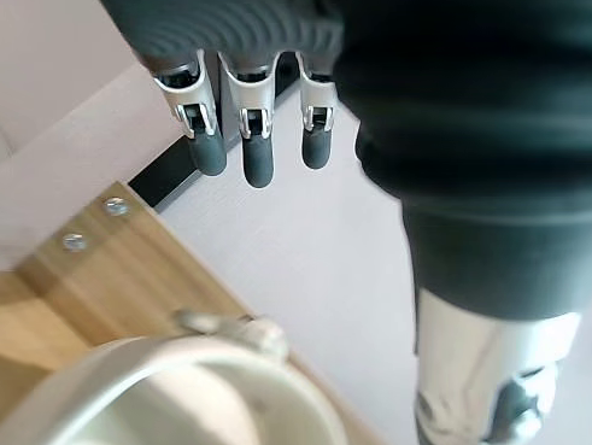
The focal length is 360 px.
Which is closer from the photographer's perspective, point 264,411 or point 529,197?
point 529,197

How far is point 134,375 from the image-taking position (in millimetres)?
94

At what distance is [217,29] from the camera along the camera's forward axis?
0.230ft

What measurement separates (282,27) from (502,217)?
0.05 meters

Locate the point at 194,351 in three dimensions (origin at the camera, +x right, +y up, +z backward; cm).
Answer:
(-3.1, -3.9, -10.7)

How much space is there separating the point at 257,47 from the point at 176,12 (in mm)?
17

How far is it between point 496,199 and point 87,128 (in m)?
0.21

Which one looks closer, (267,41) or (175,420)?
(267,41)

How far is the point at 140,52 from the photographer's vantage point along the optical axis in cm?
8.2

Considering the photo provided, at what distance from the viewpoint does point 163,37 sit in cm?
7.5

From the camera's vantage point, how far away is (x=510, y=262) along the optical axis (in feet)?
0.17

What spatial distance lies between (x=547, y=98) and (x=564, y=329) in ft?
0.14

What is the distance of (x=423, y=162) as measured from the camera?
5.6 cm

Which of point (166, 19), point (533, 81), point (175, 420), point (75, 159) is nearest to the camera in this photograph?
point (533, 81)

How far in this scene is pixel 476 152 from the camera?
51 millimetres

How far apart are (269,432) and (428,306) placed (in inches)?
3.57

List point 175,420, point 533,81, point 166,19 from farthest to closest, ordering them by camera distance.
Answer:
point 175,420 > point 166,19 > point 533,81

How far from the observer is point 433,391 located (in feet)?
0.20

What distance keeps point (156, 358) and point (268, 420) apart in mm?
46

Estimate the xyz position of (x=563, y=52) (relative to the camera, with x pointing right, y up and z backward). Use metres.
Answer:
(0.029, 0.019, -0.041)

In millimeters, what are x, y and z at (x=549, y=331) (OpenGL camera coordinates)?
(40, -17, -59)

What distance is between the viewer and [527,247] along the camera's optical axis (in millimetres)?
51

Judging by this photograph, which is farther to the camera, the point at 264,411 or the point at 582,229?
the point at 264,411
